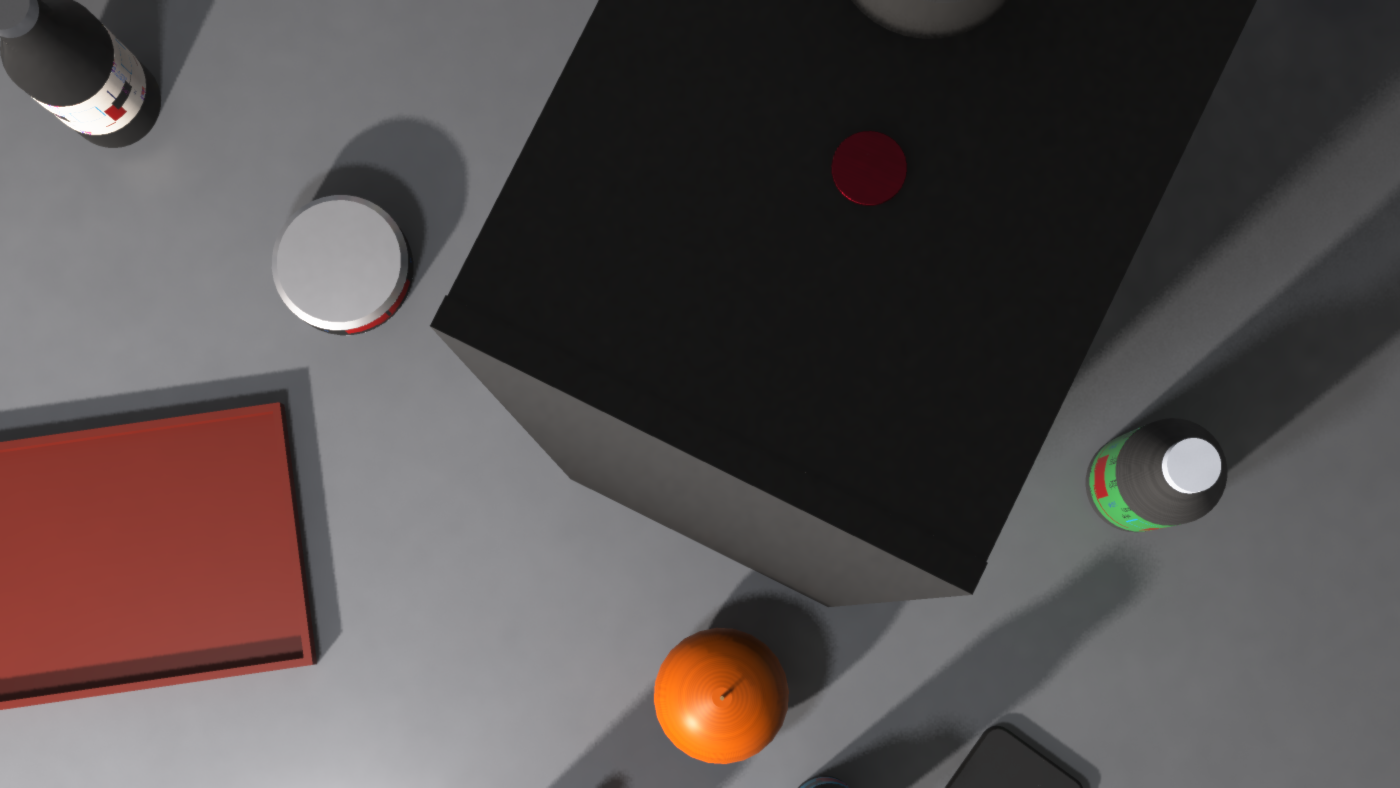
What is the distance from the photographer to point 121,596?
54.58 inches

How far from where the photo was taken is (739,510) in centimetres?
82.0

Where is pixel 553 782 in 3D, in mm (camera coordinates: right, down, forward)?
(-91, 241, 1378)

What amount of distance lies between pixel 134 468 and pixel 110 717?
0.16 m

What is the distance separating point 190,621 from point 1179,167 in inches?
27.08

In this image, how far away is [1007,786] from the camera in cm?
137.0

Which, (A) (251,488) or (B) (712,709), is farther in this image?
(A) (251,488)

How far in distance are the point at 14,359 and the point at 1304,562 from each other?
823 mm

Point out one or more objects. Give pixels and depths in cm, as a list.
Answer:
- can [342, 265]: 137.5 cm

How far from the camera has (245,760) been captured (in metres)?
1.38

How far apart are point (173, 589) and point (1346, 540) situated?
73.6 centimetres

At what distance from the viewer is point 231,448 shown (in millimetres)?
1396

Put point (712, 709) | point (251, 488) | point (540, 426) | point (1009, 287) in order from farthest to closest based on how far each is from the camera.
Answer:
point (251, 488) > point (712, 709) > point (540, 426) > point (1009, 287)

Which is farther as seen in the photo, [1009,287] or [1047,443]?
[1047,443]

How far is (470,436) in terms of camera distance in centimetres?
140.0

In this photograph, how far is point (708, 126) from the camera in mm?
672

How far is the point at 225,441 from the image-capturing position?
139.6 centimetres

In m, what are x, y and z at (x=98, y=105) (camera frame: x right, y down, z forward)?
(-0.358, -0.172, 1.322)
